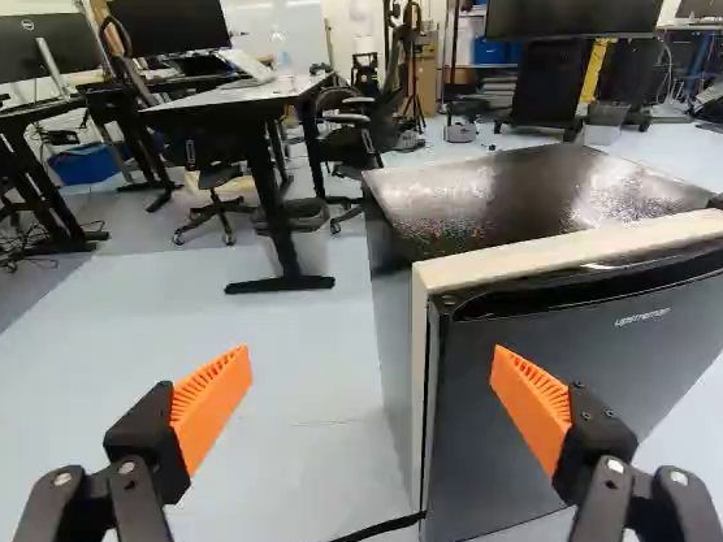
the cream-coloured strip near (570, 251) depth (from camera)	13 inches
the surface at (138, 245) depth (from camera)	83 inches
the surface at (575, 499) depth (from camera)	4 inches
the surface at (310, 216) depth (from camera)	59 inches
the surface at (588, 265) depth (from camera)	12 inches
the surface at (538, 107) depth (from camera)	134 inches
